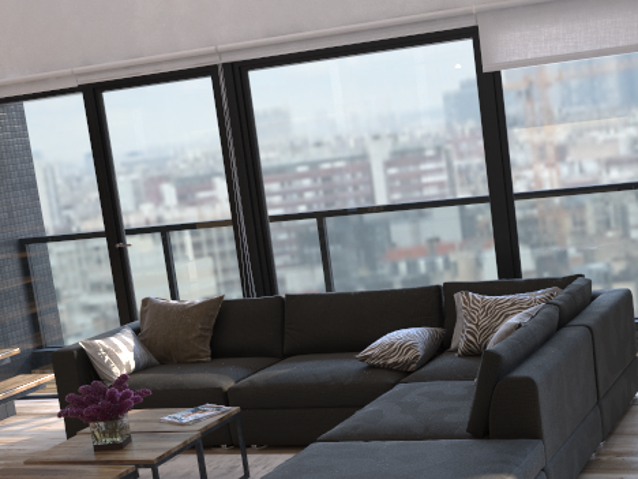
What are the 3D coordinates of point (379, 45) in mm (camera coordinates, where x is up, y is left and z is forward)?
(1105, -352, 7018)

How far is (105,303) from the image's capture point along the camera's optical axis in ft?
26.6

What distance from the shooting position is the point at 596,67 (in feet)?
21.5

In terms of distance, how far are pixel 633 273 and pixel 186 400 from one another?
8.32 ft

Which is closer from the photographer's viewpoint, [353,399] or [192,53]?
[353,399]

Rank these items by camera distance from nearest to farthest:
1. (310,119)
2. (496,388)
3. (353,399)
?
1. (496,388)
2. (353,399)
3. (310,119)

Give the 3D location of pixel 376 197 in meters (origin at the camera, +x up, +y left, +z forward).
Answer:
(0.25, -0.35, 7.19)

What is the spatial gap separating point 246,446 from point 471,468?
2352mm

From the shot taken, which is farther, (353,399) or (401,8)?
(401,8)

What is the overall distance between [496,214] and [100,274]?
9.08 feet

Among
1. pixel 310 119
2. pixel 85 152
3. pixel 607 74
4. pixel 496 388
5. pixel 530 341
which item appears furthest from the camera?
pixel 85 152

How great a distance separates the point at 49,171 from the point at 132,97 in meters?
0.82

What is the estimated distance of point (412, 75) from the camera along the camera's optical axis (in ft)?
23.0

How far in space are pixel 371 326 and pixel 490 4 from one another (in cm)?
186

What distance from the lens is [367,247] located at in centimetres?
726

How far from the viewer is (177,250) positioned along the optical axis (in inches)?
308

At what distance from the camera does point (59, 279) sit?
27.0ft

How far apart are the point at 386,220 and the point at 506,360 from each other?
8.61 feet

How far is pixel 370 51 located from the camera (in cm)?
706

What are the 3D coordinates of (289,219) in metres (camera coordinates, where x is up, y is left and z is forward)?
(0.12, 0.18, 7.46)

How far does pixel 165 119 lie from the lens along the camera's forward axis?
25.3ft

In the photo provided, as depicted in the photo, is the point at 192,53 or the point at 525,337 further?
the point at 192,53

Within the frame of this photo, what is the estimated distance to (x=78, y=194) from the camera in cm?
807
